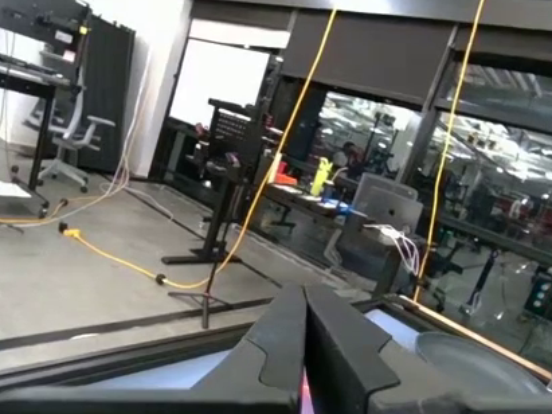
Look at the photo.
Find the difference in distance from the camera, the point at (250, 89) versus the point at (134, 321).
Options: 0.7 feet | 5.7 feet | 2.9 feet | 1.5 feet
5.7 feet
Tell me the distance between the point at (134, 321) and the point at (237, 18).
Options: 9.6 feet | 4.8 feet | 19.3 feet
9.6 feet
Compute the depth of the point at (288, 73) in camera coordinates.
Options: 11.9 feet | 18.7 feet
11.9 feet
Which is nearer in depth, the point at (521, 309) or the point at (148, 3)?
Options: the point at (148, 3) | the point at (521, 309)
the point at (521, 309)
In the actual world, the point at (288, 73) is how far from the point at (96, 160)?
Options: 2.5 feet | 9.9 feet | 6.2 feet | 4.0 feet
6.2 feet
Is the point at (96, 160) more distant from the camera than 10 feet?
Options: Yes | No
Yes
